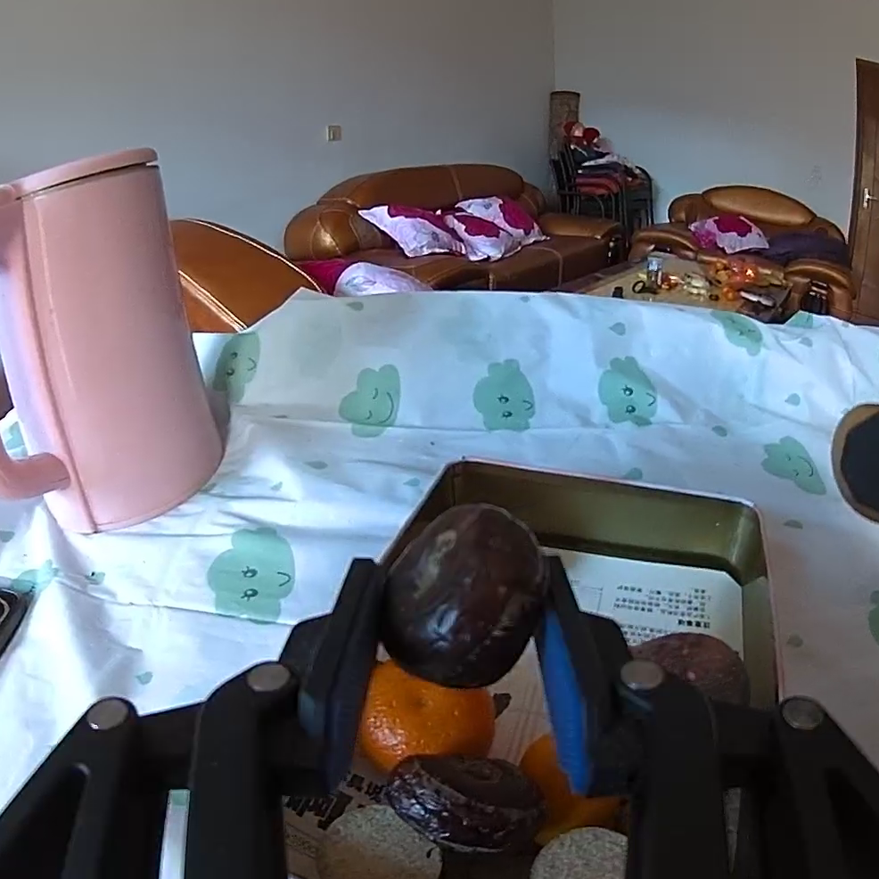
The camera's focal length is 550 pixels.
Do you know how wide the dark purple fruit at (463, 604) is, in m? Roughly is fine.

about 0.03m

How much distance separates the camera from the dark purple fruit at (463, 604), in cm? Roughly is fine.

about 10cm

